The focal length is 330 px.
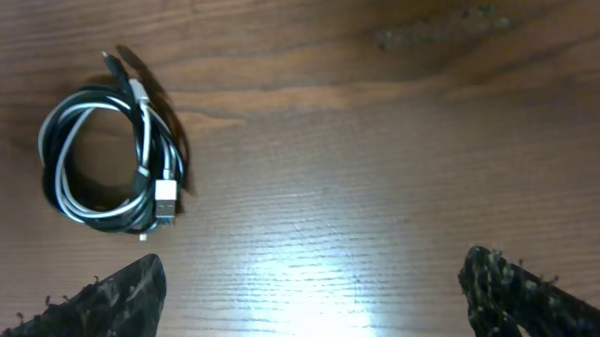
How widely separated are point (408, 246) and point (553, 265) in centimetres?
9.3

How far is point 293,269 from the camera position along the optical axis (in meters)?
0.242

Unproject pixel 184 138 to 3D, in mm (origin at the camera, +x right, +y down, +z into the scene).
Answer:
(-88, -23, 249)

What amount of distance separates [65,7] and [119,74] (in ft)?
0.282

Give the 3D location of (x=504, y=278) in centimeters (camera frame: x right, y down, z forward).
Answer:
(5.0, 2.7, 7.9)

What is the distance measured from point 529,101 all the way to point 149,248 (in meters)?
0.294

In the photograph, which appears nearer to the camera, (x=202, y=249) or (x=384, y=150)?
(x=384, y=150)

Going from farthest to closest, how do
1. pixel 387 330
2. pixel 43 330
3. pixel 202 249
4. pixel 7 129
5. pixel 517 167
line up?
pixel 7 129, pixel 202 249, pixel 387 330, pixel 517 167, pixel 43 330

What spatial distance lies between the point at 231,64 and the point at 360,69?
9.3cm

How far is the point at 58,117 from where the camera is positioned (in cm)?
25.1

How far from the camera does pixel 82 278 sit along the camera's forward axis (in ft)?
0.910

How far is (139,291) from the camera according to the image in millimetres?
88

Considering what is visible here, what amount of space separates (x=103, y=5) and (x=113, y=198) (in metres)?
0.152

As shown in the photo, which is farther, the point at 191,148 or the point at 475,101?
the point at 191,148

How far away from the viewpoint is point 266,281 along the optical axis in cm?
24.7

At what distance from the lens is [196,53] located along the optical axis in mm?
242

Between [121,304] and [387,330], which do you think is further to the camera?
[387,330]

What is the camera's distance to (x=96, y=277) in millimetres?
274

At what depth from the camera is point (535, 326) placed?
69 millimetres

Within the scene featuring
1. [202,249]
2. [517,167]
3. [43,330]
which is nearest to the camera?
[43,330]

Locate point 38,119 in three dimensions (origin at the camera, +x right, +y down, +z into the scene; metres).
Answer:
(-0.218, -0.041, 0.272)

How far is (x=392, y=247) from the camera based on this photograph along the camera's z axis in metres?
0.227

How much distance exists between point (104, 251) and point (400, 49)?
279mm
